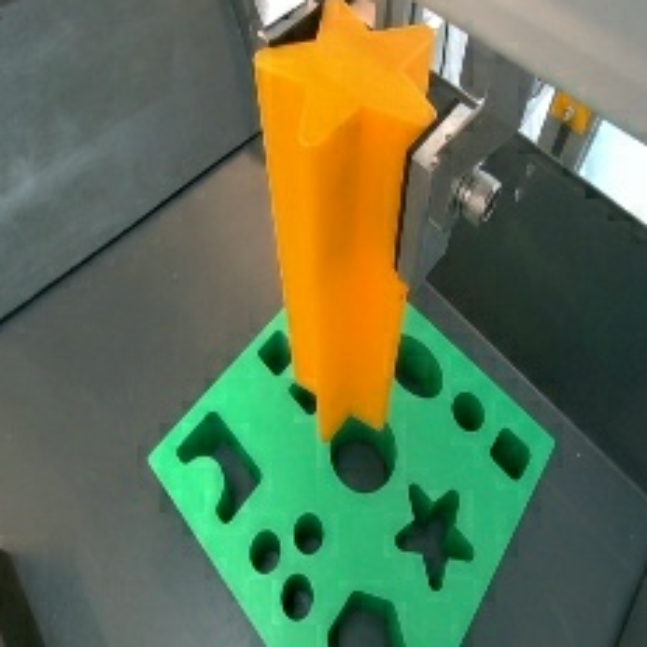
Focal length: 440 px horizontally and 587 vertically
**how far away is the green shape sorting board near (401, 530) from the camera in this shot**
Approx. 31.6 cm.

